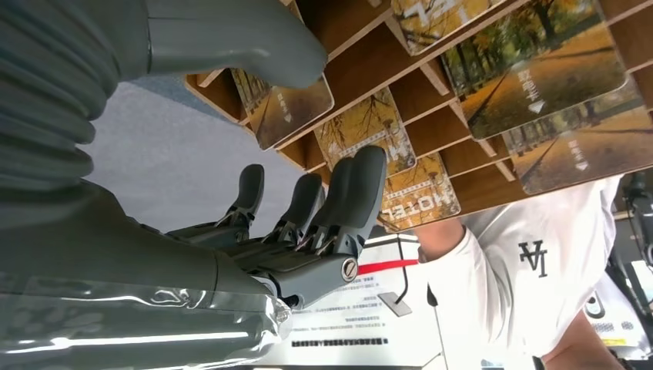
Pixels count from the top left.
Operator: Which is at less depth: pixel (580, 230) or pixel (363, 138)?
Robot: Pixel (363, 138)
Operator: Depth order question: does pixel (547, 271) come after pixel (457, 45) going away from the camera?
Robot: Yes
Operator: Tell me the distance between the camera and pixel (544, 223). No need to be exact.
Robot: 21 inches
Operator: What's the additional depth of pixel (577, 230) compared with pixel (429, 31)? No need to be exact.
Robot: 15 inches
